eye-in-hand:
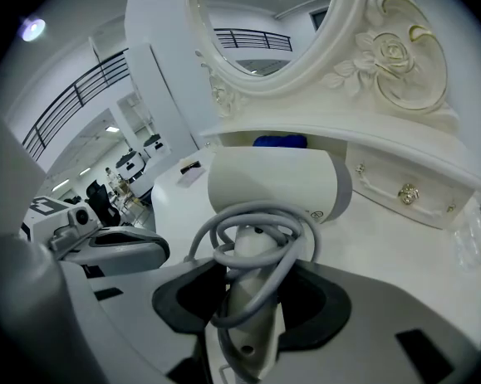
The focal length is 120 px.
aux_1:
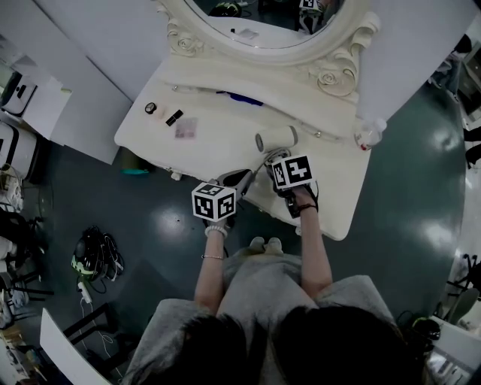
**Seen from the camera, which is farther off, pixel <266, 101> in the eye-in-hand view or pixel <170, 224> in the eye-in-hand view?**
pixel <266, 101> in the eye-in-hand view

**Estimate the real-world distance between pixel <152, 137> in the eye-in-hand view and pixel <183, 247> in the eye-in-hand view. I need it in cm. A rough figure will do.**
261 cm

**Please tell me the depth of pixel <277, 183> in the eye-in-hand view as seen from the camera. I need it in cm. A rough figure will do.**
8 cm

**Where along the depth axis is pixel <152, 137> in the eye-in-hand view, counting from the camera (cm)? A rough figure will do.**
200 cm

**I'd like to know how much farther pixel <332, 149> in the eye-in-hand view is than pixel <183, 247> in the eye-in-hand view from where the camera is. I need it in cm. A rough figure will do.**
3 cm

